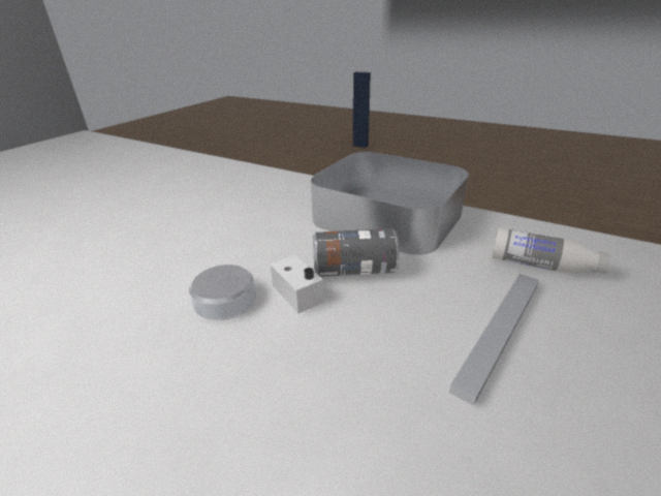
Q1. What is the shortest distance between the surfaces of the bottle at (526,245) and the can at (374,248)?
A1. ~6 in

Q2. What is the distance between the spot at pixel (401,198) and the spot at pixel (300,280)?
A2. ~15 in

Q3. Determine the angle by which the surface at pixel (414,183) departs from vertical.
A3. ~0°

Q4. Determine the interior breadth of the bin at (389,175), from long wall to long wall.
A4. ~8 in

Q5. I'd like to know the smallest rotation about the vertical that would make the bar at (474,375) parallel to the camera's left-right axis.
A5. ~52°

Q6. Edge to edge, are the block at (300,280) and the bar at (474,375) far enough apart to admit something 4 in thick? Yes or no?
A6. Yes

